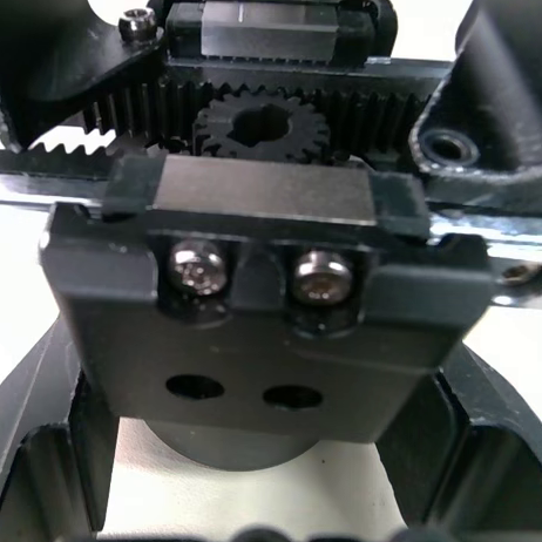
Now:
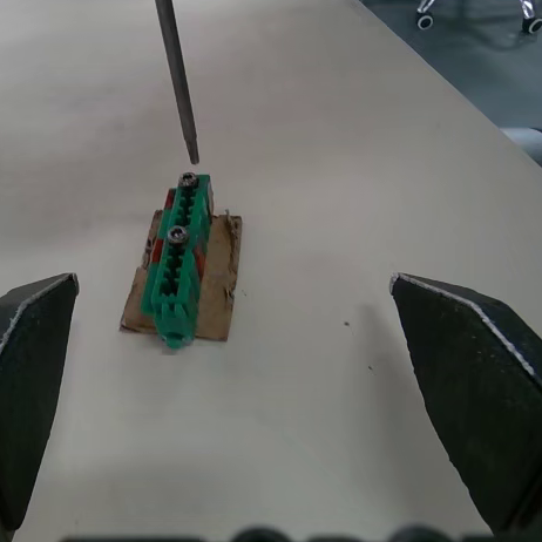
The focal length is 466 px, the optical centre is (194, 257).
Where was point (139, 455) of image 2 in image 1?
out of view
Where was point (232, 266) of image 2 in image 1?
out of view
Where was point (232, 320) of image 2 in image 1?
out of view
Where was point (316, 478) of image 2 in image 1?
out of view
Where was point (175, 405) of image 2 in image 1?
out of view
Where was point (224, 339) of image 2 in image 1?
out of view
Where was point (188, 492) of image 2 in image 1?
out of view
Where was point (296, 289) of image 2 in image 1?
out of view
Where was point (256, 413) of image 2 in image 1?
out of view
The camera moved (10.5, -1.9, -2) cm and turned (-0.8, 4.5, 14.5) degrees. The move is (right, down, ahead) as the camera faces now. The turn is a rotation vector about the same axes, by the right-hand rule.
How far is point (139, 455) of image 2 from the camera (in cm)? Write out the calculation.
Same point in image 1: out of view, so can't triangulate
Depth by eye ~ 10.2 cm
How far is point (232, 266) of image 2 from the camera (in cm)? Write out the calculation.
Same point in image 1: out of view, so can't triangulate
Depth by eye ~ 12.8 cm
